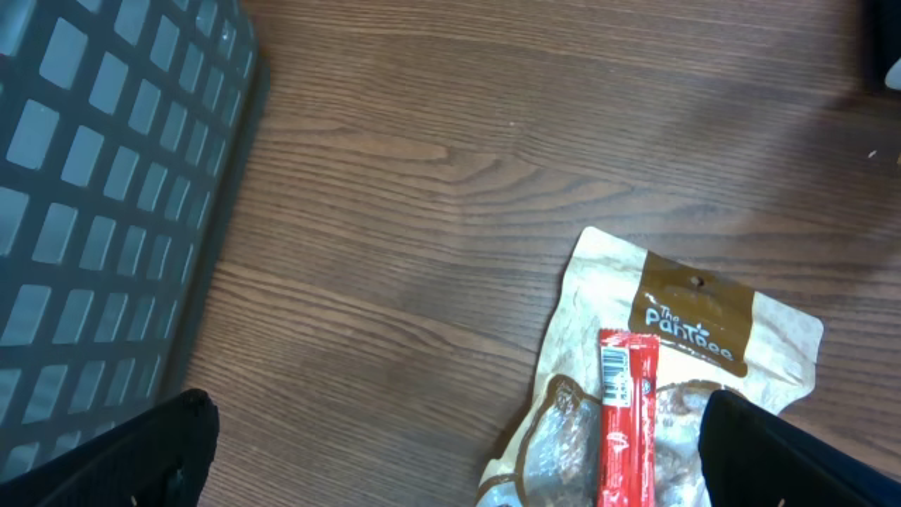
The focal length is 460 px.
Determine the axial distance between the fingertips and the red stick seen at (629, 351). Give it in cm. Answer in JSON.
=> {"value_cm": 13.9}
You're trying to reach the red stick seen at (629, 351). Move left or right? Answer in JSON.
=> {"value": "right"}
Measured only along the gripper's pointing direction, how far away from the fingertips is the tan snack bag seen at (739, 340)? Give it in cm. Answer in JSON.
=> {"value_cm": 15.1}
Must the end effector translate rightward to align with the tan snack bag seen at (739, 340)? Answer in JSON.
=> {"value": true}
